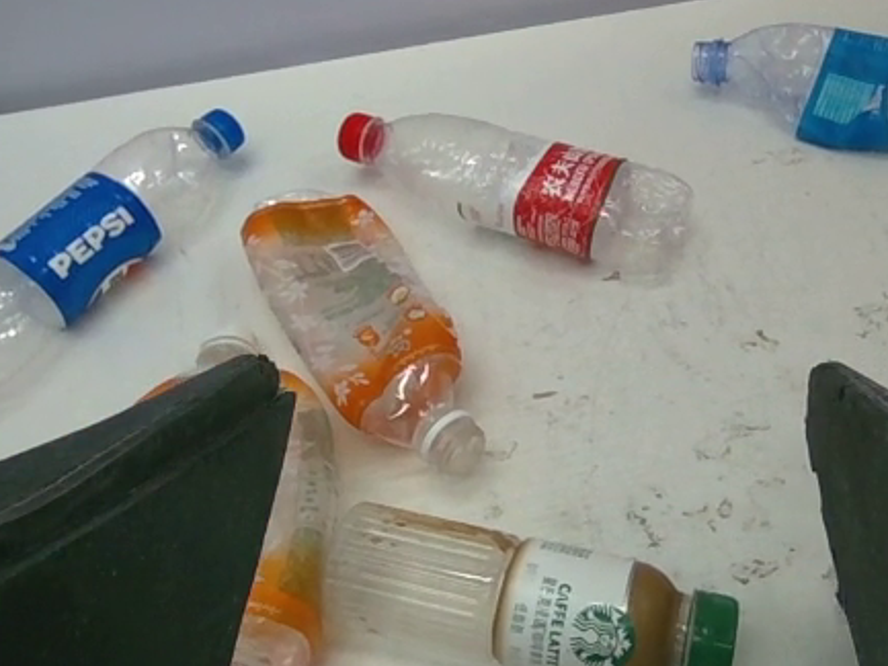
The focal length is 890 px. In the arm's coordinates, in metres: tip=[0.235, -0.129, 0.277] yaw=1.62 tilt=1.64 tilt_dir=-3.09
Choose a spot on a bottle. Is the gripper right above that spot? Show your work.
Bottle: pixel (573, 613)
Going straight down, the gripper lands: below the image
Error right in the image: about -0.003 m
Error up in the image: about 0.050 m
Image right, in the arm's axes = (cos(yaw), sin(yaw)) = (cos(1.62), sin(1.62)) = (-0.049, 0.999)
Image up, in the arm's axes = (-sin(yaw), cos(yaw)) = (-0.999, -0.049)
Move = error right * image right + error up * image up = -0.003 * (-0.049, 0.999) + 0.050 * (-0.999, -0.049) = (-0.050, -0.005) m
Target = tip + move = (0.235, -0.129) + (-0.050, -0.005) = (0.185, -0.134) m
Length of the move = sqrt((-0.050)^2 + (-0.005)^2) = 0.050 m
Lined up (within 0.02 m)? 0.050 >= 0.02, so no
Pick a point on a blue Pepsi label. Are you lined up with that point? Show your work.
Blue Pepsi label: pixel (89, 234)
Going straight down, the gripper lands: below the image
Error right in the image: about -0.282 m
Error up in the image: about 0.268 m
Image right, in the arm's axes = (cos(yaw), sin(yaw)) = (cos(1.62), sin(1.62)) = (-0.049, 0.999)
Image up, in the arm's axes = (-sin(yaw), cos(yaw)) = (-0.999, -0.049)
Move = error right * image right + error up * image up = -0.282 * (-0.049, 0.999) + 0.268 * (-0.999, -0.049) = (-0.254, -0.295) m
Target = tip + move = (0.235, -0.129) + (-0.254, -0.295) = (-0.019, -0.424) m
Length of the move = sqrt((-0.254)^2 + (-0.295)^2) = 0.389 m
Lined up (within 0.02 m)? 0.389 >= 0.02, so no
